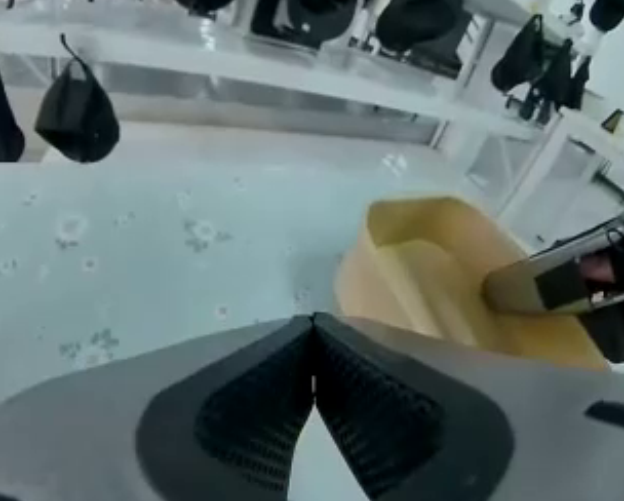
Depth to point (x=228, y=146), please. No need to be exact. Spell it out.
one hundred fifteen centimetres

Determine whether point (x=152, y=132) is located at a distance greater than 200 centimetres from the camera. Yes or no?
no

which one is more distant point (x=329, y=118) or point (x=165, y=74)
point (x=329, y=118)

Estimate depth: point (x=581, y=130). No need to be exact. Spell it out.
eighty-four centimetres

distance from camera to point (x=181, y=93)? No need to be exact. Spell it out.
one hundred six centimetres

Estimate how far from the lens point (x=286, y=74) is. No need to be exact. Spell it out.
fifty-six centimetres

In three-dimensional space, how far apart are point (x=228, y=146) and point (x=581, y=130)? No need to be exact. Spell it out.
one hundred thirty-three centimetres

